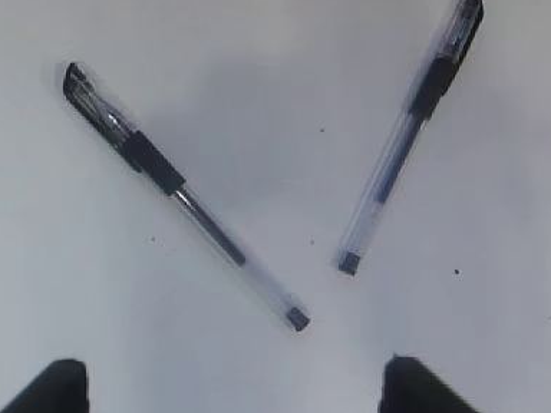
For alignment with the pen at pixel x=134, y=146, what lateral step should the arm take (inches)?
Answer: The lateral offset of the pen at pixel x=134, y=146 from the gripper fingertips is 1.6 in left.
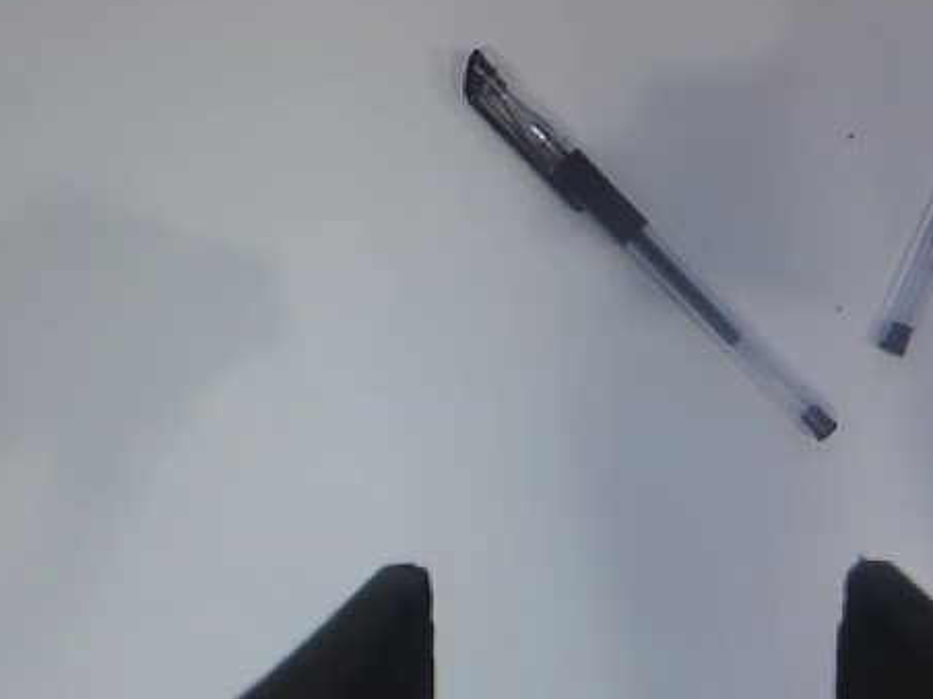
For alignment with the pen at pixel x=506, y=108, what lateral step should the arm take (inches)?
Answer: The lateral offset of the pen at pixel x=506, y=108 from the gripper fingertips is 1.4 in left.
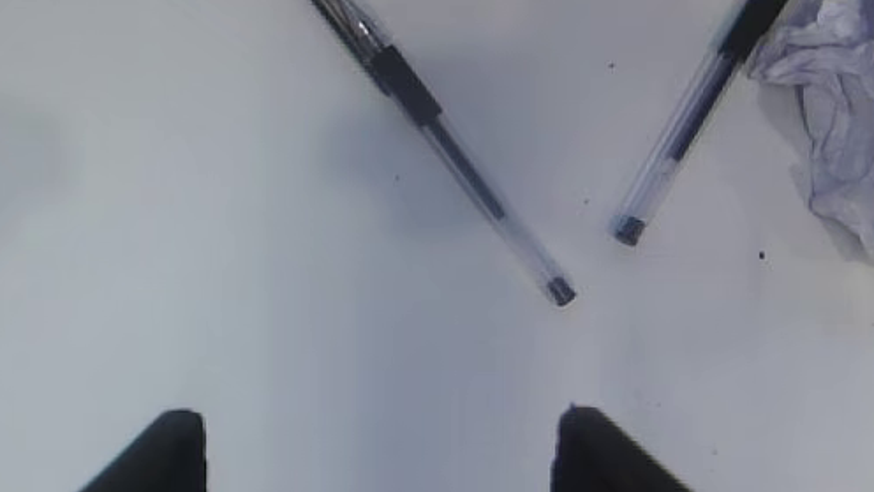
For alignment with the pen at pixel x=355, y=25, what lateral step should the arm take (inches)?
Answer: The lateral offset of the pen at pixel x=355, y=25 from the gripper fingertips is 0.3 in left.
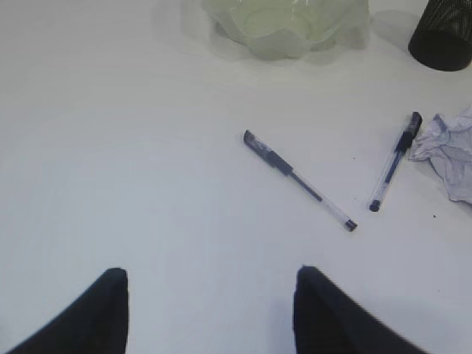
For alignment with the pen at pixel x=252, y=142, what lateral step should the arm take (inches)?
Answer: The lateral offset of the pen at pixel x=252, y=142 from the gripper fingertips is 1.9 in right.
